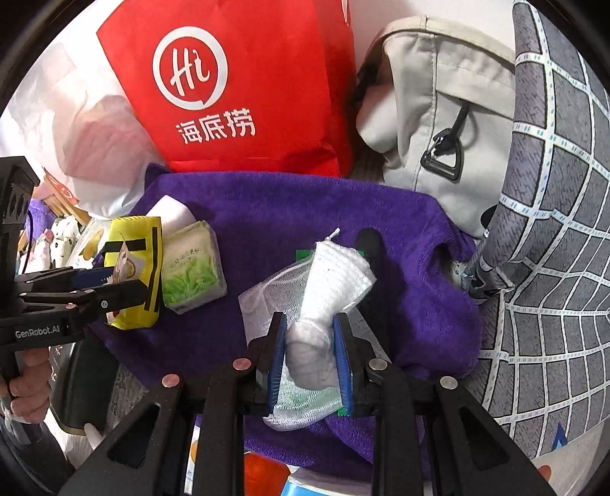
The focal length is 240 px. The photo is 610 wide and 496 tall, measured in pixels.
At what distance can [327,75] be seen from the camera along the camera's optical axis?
0.126 m

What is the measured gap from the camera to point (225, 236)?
0.220 m

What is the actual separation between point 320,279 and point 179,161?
0.768 ft

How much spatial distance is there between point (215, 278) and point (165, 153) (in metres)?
0.189

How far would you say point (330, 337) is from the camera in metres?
0.112

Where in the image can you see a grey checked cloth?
(552, 228)

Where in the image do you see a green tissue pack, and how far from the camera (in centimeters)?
[192,267], 17.9 centimeters

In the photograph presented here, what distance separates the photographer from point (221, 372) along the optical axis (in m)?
0.070

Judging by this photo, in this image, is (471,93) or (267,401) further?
(471,93)

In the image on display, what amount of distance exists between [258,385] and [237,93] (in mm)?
194

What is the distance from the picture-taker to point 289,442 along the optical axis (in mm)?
107

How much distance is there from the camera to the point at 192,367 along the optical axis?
15.7cm

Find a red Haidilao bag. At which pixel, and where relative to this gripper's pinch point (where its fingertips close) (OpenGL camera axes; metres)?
(236, 88), offset (-0.058, 0.171, -0.012)

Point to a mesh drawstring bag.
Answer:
(263, 301)

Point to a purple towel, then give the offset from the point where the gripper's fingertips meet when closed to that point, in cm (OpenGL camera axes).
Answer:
(289, 213), offset (-2.0, 8.0, -8.7)

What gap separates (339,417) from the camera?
0.120 metres

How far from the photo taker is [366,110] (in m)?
0.170

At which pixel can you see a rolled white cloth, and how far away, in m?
[331,282], 0.133 m

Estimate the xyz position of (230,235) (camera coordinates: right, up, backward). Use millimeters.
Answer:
(-78, 24, -220)

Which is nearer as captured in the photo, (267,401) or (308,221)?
(267,401)

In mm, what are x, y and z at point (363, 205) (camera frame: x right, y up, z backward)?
(45, 46, -192)

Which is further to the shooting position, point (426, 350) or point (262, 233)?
point (262, 233)

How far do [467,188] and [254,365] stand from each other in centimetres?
18.1
